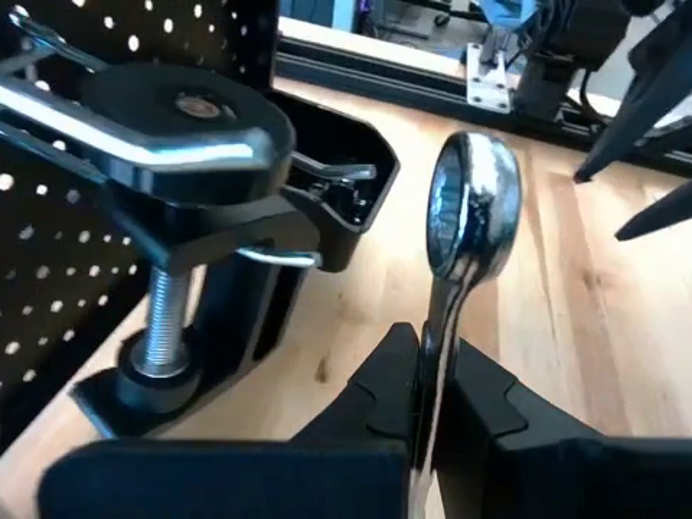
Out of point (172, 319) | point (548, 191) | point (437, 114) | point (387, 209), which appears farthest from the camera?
point (437, 114)

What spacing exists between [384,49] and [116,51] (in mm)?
496

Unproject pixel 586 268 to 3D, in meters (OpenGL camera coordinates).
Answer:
(0.208, -0.008, -0.389)

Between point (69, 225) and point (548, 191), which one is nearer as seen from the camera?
point (69, 225)

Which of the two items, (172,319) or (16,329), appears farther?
(16,329)

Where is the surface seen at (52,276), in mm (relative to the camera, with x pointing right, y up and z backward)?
(-132, -8, -221)

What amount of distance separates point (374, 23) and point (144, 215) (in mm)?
2659

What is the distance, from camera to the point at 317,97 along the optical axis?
53.1cm

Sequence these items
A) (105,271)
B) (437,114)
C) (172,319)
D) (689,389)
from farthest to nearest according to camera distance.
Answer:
1. (437,114)
2. (689,389)
3. (105,271)
4. (172,319)

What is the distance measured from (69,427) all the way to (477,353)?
245 millimetres

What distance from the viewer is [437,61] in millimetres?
634

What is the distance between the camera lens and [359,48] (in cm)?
62.2

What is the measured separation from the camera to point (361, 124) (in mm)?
313

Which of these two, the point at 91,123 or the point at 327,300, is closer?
the point at 91,123

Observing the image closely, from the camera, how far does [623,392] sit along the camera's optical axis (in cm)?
30.5

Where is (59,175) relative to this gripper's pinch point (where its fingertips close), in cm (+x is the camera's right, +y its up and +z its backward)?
(-13.5, 5.4, -9.1)

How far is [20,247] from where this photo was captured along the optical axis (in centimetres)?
19.5

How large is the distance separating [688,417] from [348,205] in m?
0.271

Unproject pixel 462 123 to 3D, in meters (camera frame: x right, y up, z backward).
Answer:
(0.136, 0.158, -0.536)

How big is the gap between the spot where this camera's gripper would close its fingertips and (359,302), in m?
0.225

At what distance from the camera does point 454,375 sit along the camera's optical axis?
76 millimetres

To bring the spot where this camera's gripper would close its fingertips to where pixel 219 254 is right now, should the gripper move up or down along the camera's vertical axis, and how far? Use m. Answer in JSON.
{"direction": "up", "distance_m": 0.021}

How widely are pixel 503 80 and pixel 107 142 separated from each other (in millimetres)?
592

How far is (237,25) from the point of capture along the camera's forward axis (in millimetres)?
285

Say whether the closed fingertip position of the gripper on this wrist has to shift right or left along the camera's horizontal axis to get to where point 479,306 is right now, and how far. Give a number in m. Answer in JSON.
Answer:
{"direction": "right", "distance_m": 0.082}

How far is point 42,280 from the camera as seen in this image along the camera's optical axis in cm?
21.6

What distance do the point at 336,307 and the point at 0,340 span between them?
0.184 m
